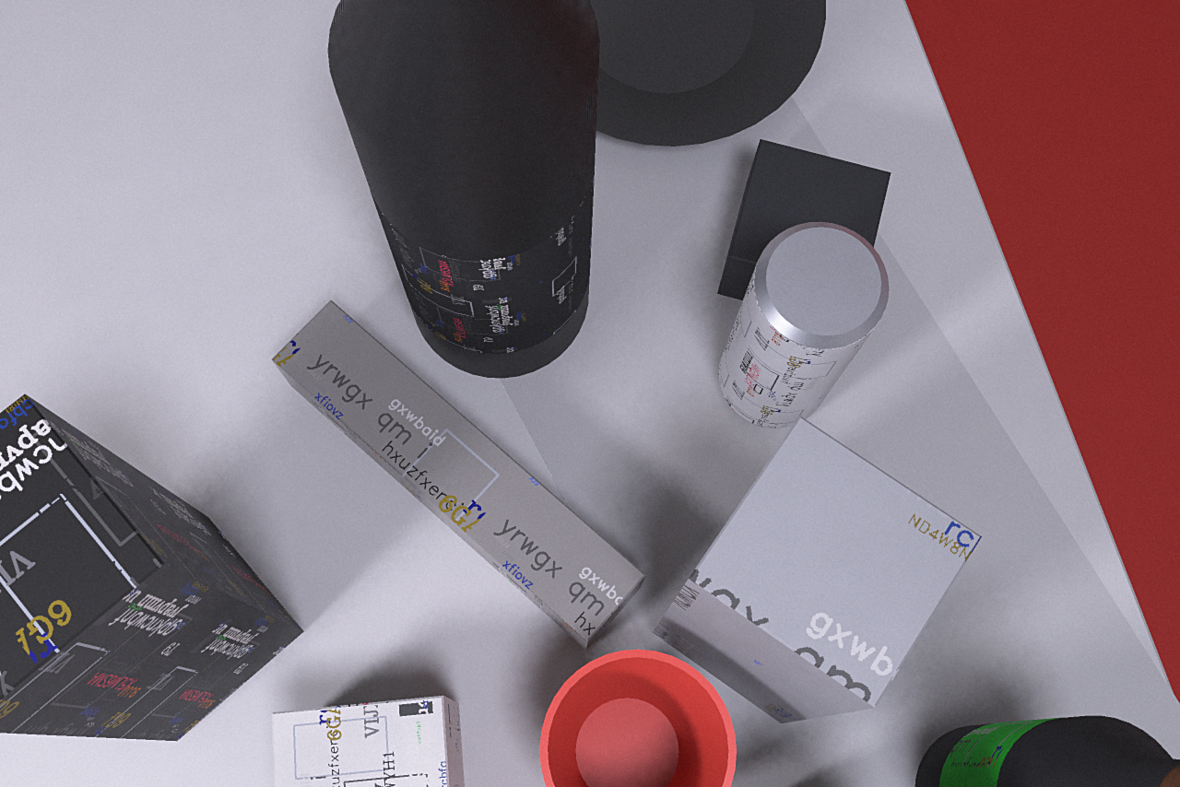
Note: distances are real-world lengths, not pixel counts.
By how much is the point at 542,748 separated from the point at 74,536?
19.3 centimetres

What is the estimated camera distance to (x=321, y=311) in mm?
592

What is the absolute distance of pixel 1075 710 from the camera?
59.3 cm

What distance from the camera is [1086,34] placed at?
1501 millimetres

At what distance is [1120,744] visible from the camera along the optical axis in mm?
429

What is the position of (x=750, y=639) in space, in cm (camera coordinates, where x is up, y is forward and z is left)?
(-8.4, 44.4, -5.5)

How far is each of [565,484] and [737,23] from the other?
0.262 metres

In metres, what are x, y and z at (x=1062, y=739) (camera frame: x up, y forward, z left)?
(-0.119, 0.446, -0.163)

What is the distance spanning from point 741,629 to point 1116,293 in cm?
112.3

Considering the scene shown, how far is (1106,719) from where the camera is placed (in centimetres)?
45.4

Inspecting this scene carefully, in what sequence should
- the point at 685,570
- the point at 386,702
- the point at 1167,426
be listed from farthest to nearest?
the point at 1167,426
the point at 685,570
the point at 386,702

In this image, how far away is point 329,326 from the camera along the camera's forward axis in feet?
1.937

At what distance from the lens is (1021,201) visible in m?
1.443

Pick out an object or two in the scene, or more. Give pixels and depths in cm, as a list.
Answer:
- can (801, 323): 50.0 cm

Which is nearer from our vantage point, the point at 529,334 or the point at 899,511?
the point at 899,511

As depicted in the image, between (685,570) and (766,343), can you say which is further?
(685,570)

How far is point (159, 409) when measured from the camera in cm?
62.5

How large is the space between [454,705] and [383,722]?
5.9 centimetres
